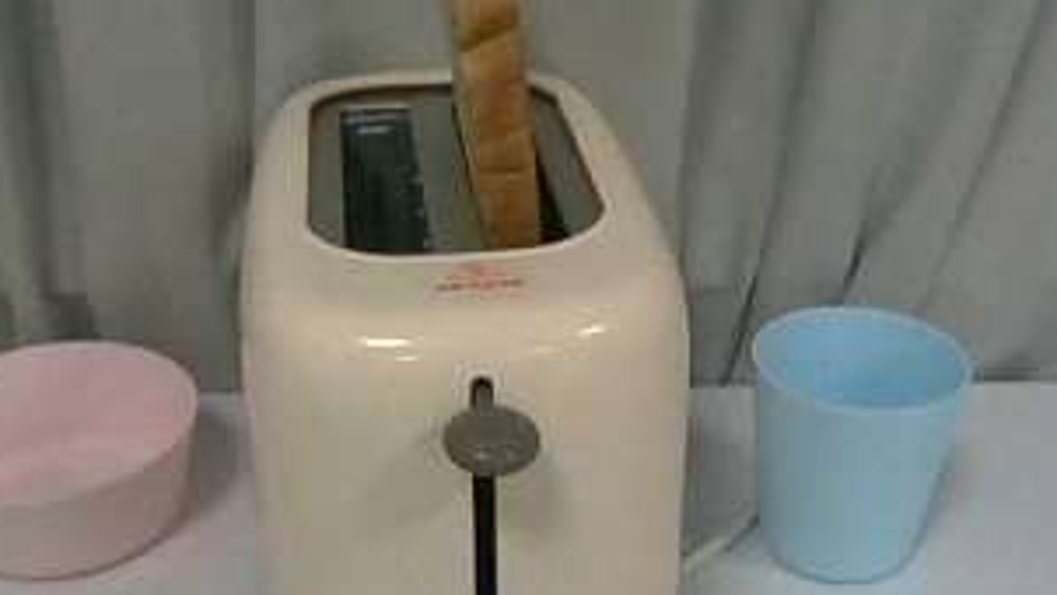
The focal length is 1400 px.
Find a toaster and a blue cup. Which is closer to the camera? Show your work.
Toaster: pixel (467, 411), depth ≈ 35.7 cm
Blue cup: pixel (831, 467), depth ≈ 48.5 cm
Depths: 35.7 < 48.5
Answer: toaster
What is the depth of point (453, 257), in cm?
39.5
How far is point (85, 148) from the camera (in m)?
0.546
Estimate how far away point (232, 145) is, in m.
0.553
